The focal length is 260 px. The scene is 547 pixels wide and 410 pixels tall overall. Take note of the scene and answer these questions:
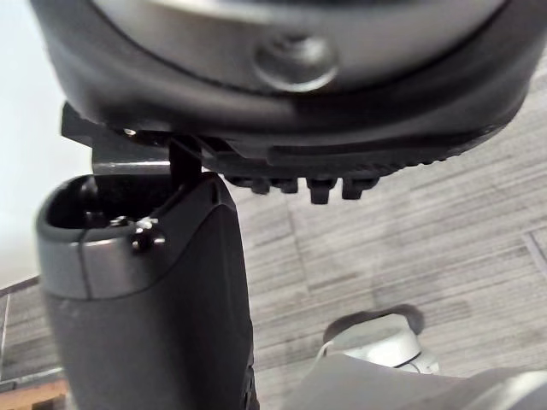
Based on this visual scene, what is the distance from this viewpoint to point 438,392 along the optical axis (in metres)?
0.129

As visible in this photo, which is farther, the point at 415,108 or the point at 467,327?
the point at 467,327

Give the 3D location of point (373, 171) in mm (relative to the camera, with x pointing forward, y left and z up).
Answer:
(78, -28, 11)

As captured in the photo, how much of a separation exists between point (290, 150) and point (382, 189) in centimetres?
46.3

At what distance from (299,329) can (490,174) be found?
43.5 cm

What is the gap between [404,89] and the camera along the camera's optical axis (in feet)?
0.164

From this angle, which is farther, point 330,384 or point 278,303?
point 278,303

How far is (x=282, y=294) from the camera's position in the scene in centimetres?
50.9

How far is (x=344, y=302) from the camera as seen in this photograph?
0.473 meters

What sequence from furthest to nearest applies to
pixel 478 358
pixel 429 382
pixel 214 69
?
pixel 478 358, pixel 429 382, pixel 214 69

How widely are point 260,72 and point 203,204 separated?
35 mm

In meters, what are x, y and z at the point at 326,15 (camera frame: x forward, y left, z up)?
(0.039, -0.007, 0.030)

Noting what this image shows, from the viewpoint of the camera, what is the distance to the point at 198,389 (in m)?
0.063

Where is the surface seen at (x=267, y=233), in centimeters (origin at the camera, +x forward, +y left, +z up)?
(53.8, 2.4, -5.2)

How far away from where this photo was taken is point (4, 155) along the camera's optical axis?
433 mm

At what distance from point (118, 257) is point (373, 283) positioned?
47.8 centimetres

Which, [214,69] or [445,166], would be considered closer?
[214,69]

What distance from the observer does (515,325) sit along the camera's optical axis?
39.7 centimetres

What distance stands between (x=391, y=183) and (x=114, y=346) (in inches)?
19.69

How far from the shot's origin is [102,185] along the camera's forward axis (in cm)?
6.0

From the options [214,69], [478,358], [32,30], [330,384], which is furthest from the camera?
[32,30]

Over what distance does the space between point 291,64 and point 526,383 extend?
0.166 meters

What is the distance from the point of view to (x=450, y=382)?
0.133 meters
